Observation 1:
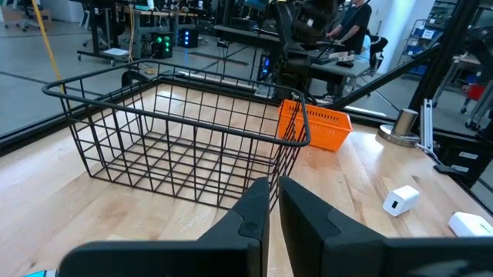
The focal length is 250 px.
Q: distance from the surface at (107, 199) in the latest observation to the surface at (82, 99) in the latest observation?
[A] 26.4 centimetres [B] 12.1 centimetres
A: B
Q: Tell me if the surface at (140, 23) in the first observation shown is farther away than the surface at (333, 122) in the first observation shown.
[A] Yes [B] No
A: A
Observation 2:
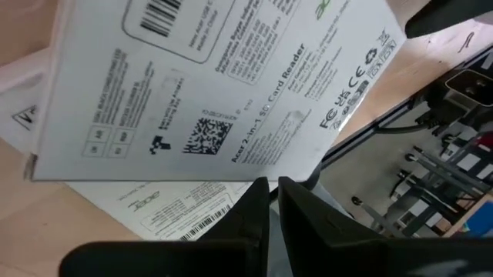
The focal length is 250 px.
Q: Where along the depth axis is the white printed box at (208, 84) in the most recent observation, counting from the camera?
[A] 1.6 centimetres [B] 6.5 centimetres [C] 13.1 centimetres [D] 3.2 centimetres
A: B
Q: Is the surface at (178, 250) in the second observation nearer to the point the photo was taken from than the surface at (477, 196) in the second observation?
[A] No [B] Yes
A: B
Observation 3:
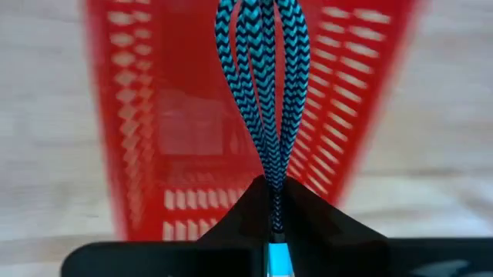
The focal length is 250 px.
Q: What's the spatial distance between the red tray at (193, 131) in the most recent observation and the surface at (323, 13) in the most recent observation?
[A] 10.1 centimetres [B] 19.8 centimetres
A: A
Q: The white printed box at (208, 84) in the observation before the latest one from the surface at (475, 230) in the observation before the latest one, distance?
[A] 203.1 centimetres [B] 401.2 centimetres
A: B
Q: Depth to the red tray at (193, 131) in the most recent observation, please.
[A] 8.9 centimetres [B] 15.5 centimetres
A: B
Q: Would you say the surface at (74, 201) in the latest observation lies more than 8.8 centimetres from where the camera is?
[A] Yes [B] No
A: A
